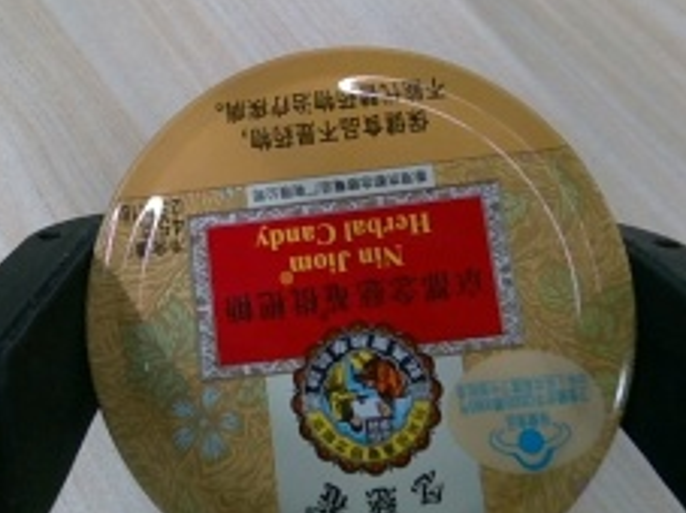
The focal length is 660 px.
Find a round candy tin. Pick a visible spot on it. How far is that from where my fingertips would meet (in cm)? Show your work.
Where the fingertips would meet: at (331, 243), depth ~ 11.2 cm
Round candy tin: at (364, 288), depth ~ 7.7 cm
Forward = object depth - fingertip depth = 7.7 - 11.2 = -3.5 cm
Right of the fingertips ~ 0.1 cm
Down from the fingertips ~ 0.3 cm
Straight-line distance = sqrt(forward**2 + right**2 + down**2) = sqrt((-3.5)**2 + 0.1**2 + 0.3**2) = 3.5 cm
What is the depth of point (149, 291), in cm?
7.9
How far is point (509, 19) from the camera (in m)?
0.162
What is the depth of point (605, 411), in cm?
7.6
